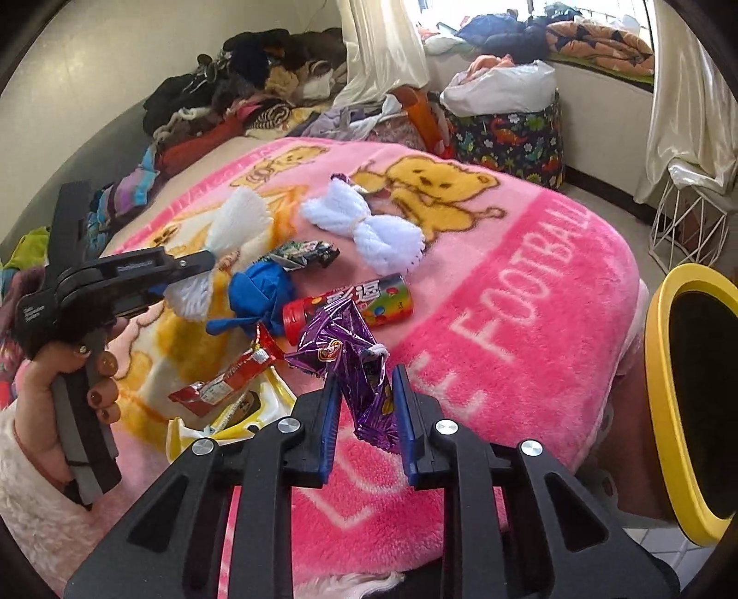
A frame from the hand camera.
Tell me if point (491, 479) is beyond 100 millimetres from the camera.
No
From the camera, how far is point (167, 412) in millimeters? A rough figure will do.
Roughly 186 millimetres.
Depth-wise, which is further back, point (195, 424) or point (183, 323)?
The farther one is point (183, 323).
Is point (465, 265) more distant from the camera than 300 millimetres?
No
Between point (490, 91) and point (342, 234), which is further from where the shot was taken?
That would be point (490, 91).
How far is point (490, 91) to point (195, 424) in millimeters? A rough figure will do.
approx 1153 millimetres
